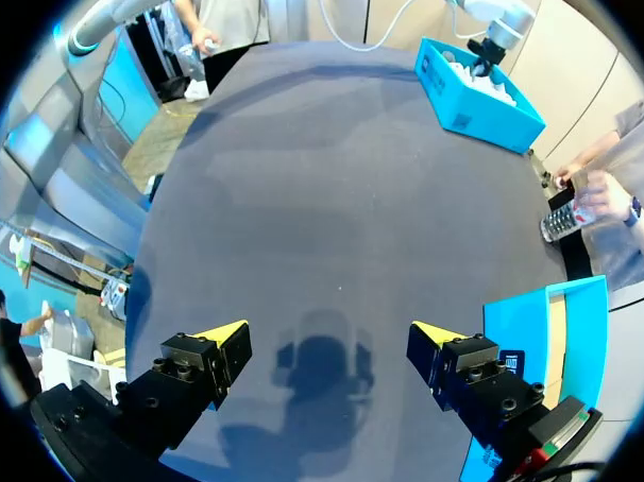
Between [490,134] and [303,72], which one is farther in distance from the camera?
[303,72]

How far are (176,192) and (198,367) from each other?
43.2cm

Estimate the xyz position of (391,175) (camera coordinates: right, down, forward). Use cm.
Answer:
(12.6, -12.0, 38.1)

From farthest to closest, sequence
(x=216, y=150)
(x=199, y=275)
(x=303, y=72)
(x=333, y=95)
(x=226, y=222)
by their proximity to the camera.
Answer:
(x=303, y=72) > (x=333, y=95) > (x=216, y=150) > (x=226, y=222) > (x=199, y=275)

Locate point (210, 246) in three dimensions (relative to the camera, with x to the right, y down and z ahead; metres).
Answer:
(-0.184, 0.009, 0.338)

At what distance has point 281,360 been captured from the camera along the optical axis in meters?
0.276

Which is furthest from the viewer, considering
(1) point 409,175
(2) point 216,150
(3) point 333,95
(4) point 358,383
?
(3) point 333,95

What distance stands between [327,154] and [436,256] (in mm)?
266

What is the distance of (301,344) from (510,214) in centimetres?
48.2

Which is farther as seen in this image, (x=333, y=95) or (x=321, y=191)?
(x=333, y=95)

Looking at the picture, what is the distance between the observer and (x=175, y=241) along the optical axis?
1.127 feet

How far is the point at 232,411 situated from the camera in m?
0.243

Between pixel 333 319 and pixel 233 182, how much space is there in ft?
0.971

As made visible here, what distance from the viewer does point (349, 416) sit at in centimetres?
24.2

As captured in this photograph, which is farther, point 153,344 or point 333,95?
point 333,95

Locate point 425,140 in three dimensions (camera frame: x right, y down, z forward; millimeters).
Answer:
(225, -222, 419)

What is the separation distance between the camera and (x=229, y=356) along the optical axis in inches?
3.29

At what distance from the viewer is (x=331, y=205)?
36.0 cm

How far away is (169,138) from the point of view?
1559 mm

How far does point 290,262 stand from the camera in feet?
1.073

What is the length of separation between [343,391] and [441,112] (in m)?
0.618

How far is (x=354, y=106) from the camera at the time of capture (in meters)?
0.460

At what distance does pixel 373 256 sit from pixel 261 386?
0.255m
